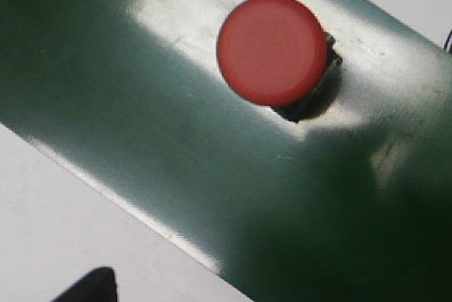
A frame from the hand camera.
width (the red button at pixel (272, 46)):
1.2 inches
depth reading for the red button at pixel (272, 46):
6.3 inches
